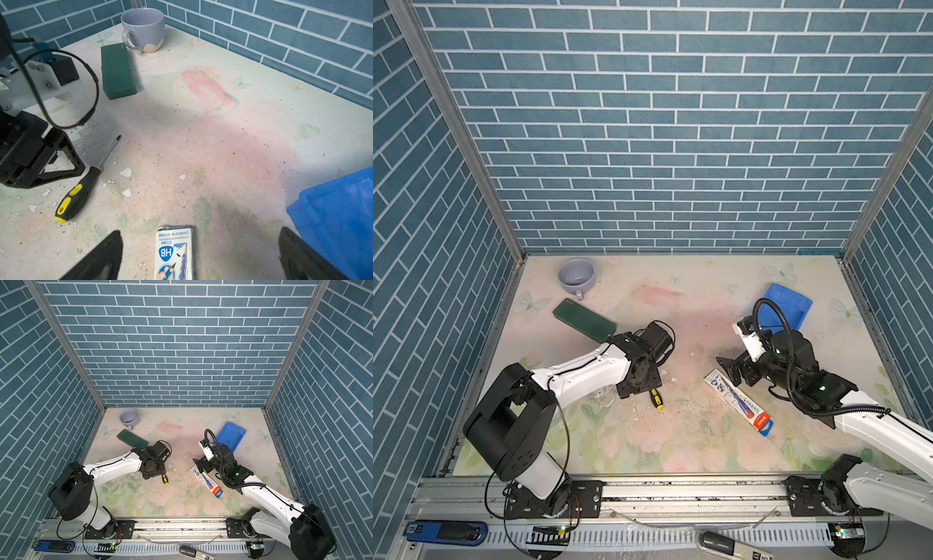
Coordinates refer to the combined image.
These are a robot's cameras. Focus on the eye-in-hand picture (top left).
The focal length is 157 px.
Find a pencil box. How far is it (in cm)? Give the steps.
Position in the image: (175, 254)
Opposite edges: (155, 253), (192, 253)
Apparent size = 192 − 155 = 37 px
Actual size ≈ 4.8 cm
Depth = focal length × actual size / apparent size = 157 × 4.8 / 37 = 20.4 cm
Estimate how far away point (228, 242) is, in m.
0.225
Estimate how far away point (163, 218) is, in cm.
24.0
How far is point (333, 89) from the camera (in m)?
0.427
